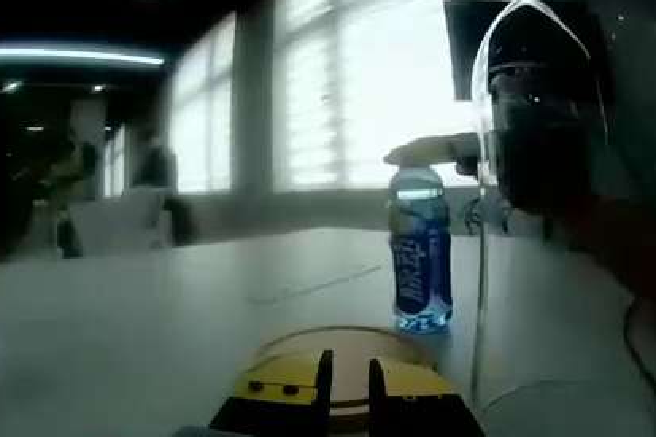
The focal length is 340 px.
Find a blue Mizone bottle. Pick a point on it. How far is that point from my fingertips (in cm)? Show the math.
Where the fingertips would meet: pixel (338, 338), depth ≈ 12.4 cm
Blue Mizone bottle: pixel (420, 213), depth ≈ 35.0 cm
Forward = object depth − fingertip depth = 35.0 − 12.4 = 22.6 cm
Right of the fingertips ≈ 8.2 cm
Down from the fingertips ≈ -4.6 cm
Straight-line distance = √(forward² + right² + down²) = √(22.6² + 8.2² + (-4.6)²) = 24.5 cm
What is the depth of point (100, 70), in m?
3.483
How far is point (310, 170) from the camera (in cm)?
229.8
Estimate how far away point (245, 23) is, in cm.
284.1
